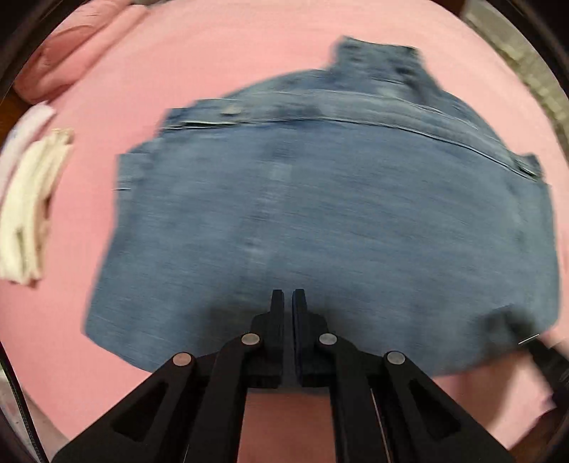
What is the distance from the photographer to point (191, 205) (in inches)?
5.83

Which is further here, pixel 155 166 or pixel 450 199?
pixel 155 166

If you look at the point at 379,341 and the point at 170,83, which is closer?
the point at 379,341

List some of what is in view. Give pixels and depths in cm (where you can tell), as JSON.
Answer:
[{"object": "folded blue denim garment", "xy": [320, 214], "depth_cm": 13.1}, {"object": "pink bed cover", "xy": [178, 53]}, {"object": "folded white cloth", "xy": [28, 210]}]

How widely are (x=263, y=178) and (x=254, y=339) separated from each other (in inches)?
4.13

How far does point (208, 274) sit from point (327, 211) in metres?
0.085

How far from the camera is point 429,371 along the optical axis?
0.105 metres

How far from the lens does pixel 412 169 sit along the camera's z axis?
0.416 ft

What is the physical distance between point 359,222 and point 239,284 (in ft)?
0.271

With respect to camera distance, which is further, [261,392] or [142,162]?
[142,162]

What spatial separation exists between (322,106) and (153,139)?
0.167 meters

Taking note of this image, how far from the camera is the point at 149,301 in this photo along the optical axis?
13.6 cm

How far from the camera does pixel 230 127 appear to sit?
0.166 metres

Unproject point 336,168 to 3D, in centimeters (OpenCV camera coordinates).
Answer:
(3.5, -4.8, 13.6)

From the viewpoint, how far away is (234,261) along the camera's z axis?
0.442ft

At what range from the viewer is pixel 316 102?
15.5 centimetres

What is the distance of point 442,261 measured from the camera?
0.111m

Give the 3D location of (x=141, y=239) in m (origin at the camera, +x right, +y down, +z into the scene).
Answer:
(-0.113, -0.002, 0.150)
